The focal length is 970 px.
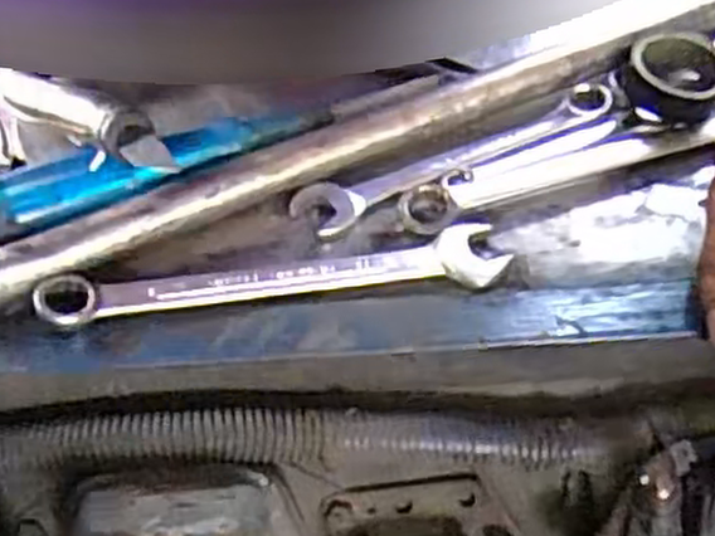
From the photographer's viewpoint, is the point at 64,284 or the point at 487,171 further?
the point at 487,171

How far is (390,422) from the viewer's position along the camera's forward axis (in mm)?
336

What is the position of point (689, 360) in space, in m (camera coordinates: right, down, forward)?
(0.116, 0.032, 0.342)

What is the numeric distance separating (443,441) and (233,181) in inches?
4.85

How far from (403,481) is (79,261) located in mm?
144

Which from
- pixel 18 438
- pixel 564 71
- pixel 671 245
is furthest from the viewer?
pixel 564 71

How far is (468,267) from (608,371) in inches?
2.47

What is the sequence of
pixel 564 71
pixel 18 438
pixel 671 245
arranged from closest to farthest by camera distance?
pixel 18 438, pixel 671 245, pixel 564 71

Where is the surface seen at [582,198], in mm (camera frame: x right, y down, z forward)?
(90, -28, 391)

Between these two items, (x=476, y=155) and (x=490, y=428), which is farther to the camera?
(x=476, y=155)

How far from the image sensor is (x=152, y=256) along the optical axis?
0.358 m

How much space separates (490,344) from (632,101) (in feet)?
0.468

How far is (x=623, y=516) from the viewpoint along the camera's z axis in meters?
0.341

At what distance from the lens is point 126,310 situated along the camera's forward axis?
0.340 meters

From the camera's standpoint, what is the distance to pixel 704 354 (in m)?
0.340

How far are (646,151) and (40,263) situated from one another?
0.806 ft

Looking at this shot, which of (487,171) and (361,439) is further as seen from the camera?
(487,171)

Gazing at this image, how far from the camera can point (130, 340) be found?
335mm

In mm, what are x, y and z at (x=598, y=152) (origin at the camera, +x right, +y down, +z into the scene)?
(100, -48, 405)

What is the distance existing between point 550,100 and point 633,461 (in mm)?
161

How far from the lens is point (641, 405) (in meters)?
0.344

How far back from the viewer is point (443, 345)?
342 mm

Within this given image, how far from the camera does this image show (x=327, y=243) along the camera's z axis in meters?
0.375
